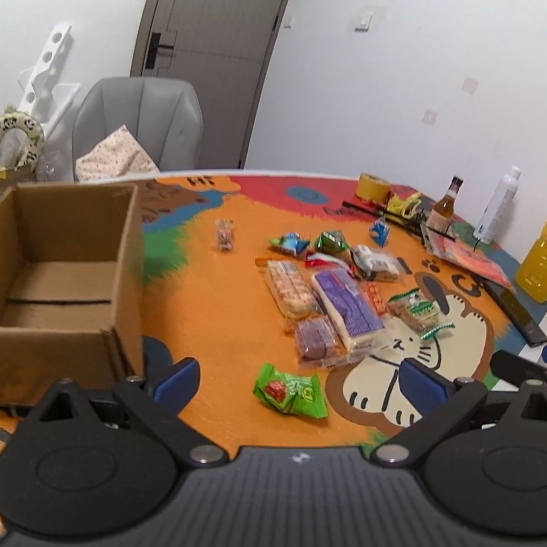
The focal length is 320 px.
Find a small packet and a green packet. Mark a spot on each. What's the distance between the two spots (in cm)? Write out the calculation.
Small packet: at (294, 297), depth ≈ 33.7 cm
Green packet: at (289, 394), depth ≈ 23.7 cm
Difference across the image ≈ 7.1 cm
Depth difference = 33.7 - 23.7 = 10.0 cm
Total distance = √(difference across the image² + depth difference²) = √(7.1² + 10.0²) = 12.3 cm
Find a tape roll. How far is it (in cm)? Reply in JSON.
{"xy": [372, 189], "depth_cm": 71.0}
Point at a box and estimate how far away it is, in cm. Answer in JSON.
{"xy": [52, 260], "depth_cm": 28.8}
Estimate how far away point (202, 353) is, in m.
0.275
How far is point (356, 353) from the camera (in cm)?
31.1
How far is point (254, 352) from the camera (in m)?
0.294
